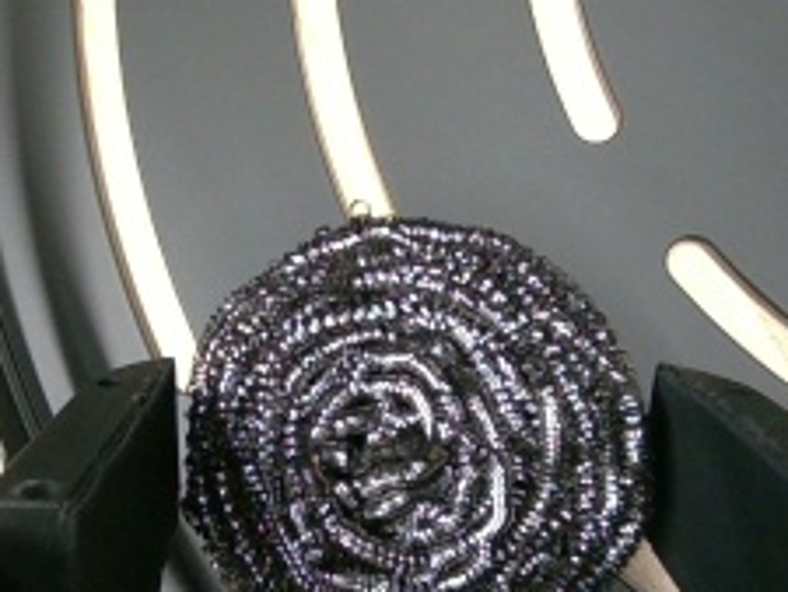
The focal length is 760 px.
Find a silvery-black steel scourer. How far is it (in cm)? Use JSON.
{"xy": [411, 450], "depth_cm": 7.9}
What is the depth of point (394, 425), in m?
0.079
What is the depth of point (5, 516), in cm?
6.5
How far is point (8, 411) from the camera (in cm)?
13.8
